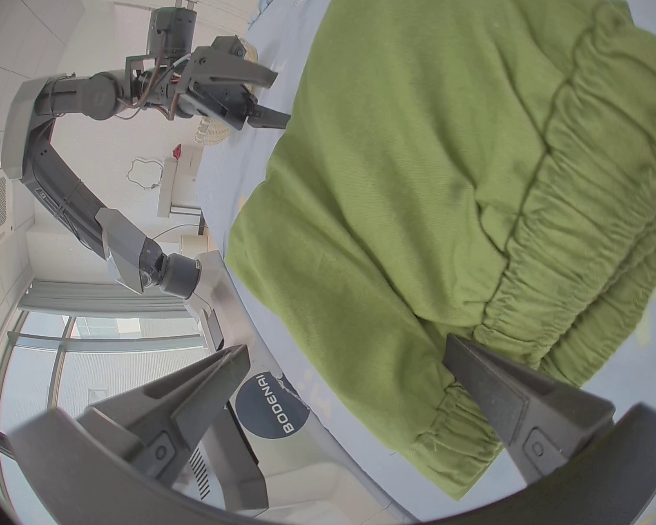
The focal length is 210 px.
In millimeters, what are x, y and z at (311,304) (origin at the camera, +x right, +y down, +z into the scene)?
(-9, 23, 115)

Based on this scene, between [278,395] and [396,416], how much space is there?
16.3 cm

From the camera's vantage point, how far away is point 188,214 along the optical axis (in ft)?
9.807

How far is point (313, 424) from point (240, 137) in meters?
0.501

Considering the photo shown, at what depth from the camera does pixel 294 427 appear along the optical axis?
0.179m

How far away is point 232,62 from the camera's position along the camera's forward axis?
120 mm

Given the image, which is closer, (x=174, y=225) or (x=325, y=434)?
(x=325, y=434)

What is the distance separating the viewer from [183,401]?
50 mm

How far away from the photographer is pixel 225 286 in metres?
0.370

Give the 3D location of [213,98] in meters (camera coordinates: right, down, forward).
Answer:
(-0.122, -0.166, 0.166)

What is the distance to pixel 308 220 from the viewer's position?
13.2cm

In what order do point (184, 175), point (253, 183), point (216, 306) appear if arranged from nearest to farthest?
point (253, 183)
point (216, 306)
point (184, 175)

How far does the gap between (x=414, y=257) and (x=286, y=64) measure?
372mm

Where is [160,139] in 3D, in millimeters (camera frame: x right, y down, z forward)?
(-2336, -1613, 2166)

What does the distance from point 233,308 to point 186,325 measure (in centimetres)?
311.4

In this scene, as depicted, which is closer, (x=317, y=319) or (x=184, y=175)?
(x=317, y=319)

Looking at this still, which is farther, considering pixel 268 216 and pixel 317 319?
pixel 268 216

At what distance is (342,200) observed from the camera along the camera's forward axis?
11.9 centimetres

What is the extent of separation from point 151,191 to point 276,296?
3606mm

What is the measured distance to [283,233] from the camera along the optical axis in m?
0.135

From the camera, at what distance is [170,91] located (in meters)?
0.156

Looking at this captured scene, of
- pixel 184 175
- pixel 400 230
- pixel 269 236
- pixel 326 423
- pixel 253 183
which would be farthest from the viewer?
pixel 184 175
